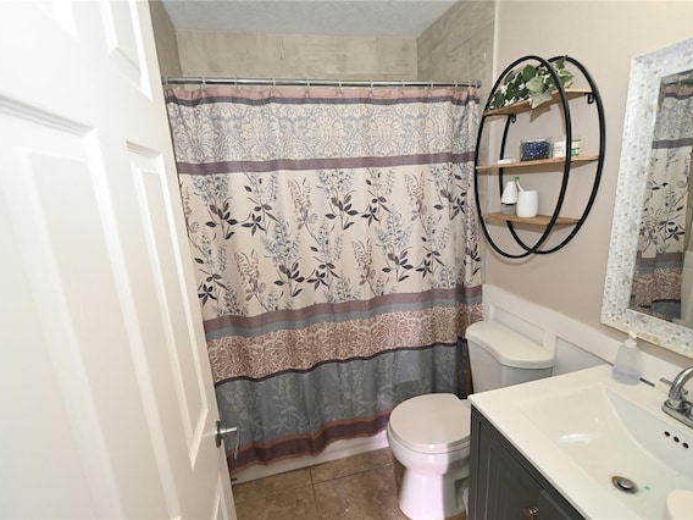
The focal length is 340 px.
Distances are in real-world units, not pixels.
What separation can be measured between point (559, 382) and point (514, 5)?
157 centimetres

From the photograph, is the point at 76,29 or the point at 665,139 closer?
the point at 76,29

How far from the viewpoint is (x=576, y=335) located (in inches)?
52.4

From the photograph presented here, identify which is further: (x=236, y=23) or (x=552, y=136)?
(x=236, y=23)

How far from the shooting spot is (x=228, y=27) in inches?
79.5

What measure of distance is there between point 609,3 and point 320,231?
4.41 ft

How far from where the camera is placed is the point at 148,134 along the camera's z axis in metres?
0.65

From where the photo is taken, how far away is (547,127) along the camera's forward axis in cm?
138

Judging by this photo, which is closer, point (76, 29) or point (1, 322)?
point (1, 322)

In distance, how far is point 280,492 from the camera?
1.84 metres

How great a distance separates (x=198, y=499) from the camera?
0.69m

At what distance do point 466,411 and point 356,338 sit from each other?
652mm

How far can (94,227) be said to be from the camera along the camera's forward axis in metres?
0.42

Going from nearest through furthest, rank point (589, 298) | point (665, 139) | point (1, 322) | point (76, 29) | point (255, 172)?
point (1, 322) < point (76, 29) < point (665, 139) < point (589, 298) < point (255, 172)

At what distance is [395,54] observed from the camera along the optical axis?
2.32m

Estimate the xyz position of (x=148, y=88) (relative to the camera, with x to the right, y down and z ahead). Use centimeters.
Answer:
(-40, -35, 69)

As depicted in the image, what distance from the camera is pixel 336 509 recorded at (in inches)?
67.5

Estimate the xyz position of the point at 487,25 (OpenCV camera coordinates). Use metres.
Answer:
(0.68, -1.13, 1.61)

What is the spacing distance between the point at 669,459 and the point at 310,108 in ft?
5.79

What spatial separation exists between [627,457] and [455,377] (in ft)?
3.61

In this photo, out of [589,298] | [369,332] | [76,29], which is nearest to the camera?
[76,29]

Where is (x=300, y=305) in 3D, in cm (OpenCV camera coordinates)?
(-23, 23, 174)
